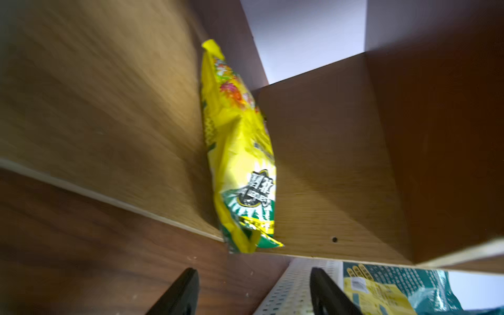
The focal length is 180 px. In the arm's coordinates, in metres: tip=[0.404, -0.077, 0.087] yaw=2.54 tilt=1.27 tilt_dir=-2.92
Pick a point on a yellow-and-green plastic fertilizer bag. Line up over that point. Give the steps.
Yellow-and-green plastic fertilizer bag: at (237, 138)
Spot straight below the gripper: (162, 260)
Gap right in the image: about 0.004 m
Gap up in the image: about 0.077 m
Image right, in the arm's axes = (cos(yaw), sin(yaw)) = (cos(2.54), sin(2.54)) = (-0.824, 0.566)
Image up, in the arm's axes = (-sin(yaw), cos(yaw)) = (-0.566, -0.824)
Move = gap right * image right + gap up * image up = 0.004 * (-0.824, 0.566) + 0.077 * (-0.566, -0.824) = (-0.047, -0.061) m
New position = tip + move = (0.404, -0.077) + (-0.047, -0.061) = (0.357, -0.138) m
Length of the move = sqrt((-0.047)^2 + (-0.061)^2) = 0.077 m
Lined up before moving (within 0.02 m)? 0.077 >= 0.02, so no
